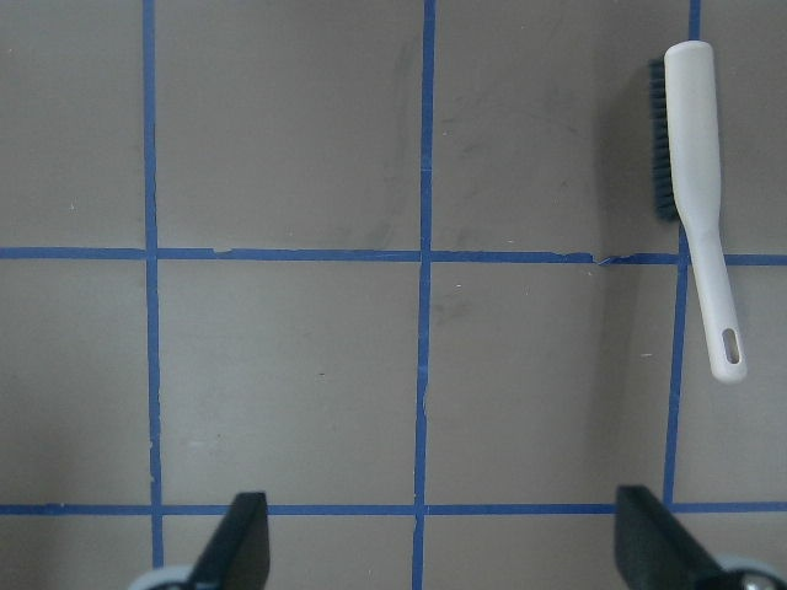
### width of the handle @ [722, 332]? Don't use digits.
two centimetres

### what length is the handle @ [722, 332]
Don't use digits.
twelve centimetres

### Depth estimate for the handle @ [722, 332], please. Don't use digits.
forty-five centimetres

